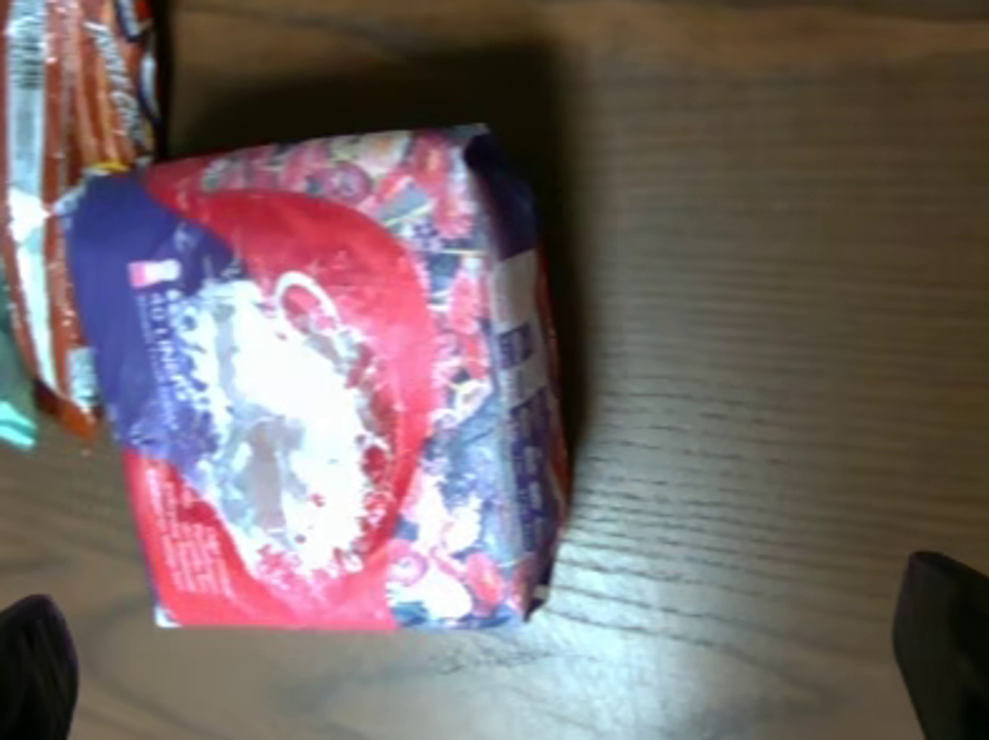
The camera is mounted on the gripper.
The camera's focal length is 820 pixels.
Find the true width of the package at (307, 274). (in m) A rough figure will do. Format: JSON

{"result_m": 0.12}

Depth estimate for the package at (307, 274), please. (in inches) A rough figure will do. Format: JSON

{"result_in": 8}

